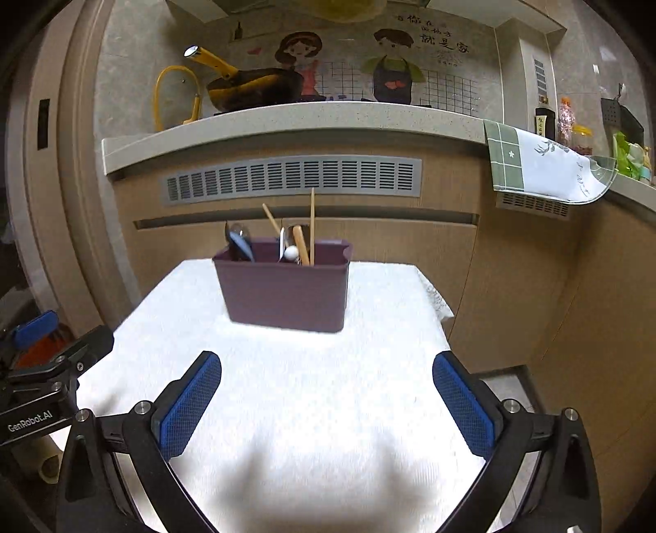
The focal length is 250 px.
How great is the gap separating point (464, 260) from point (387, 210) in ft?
0.735

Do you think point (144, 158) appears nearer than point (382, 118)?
No

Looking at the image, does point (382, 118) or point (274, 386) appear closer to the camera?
point (274, 386)

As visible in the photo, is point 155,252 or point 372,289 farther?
point 155,252

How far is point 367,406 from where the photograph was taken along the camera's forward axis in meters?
0.242

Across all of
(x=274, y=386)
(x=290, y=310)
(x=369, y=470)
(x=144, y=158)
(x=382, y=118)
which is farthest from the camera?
(x=144, y=158)

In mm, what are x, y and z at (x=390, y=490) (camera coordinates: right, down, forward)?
(56, 185, 156)

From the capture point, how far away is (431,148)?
0.428 m

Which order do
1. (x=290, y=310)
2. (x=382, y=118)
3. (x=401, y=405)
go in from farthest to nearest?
1. (x=382, y=118)
2. (x=290, y=310)
3. (x=401, y=405)

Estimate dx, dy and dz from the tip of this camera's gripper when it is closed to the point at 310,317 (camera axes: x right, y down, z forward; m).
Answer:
(-0.023, 0.016, 0.211)

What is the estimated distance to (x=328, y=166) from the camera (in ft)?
1.524

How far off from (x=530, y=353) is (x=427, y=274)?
2.000 feet

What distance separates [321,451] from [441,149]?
53.8cm

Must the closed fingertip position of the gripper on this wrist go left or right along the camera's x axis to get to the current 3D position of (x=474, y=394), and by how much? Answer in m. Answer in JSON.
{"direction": "right", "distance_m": 0.051}

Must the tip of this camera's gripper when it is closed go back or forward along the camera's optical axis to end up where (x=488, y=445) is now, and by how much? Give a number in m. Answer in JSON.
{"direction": "back", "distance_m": 0.076}

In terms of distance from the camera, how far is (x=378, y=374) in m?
0.281

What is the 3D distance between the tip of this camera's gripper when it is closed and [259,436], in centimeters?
16.1

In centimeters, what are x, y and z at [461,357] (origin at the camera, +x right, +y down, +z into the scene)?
(42.9, 25.2, 69.6)

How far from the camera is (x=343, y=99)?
835 millimetres

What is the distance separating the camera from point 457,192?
18.26 inches

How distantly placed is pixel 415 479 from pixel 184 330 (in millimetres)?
369

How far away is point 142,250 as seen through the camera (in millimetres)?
582

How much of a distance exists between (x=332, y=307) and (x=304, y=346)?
0.065 metres

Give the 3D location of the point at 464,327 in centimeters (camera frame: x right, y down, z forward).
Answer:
(39.1, 14.1, 63.3)

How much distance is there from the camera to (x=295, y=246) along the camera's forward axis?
1.166 feet

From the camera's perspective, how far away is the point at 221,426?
0.215 meters

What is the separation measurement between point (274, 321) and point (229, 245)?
134 mm
